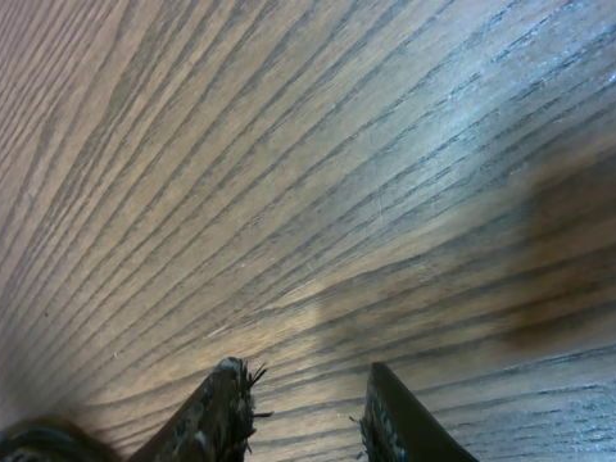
Operator: What depth does the camera see the spot at pixel (318, 55) at in centimetres? Format: JSON
Robot: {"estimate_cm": 12}
Operator: depth of the spot at pixel (549, 213)
Use centimetres. Format: JSON
Robot: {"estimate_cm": 9}
Operator: Which is nearer to us in this shot, the spot at pixel (521, 194) or the spot at pixel (243, 21)? Format: JSON
Robot: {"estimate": "spot at pixel (521, 194)"}
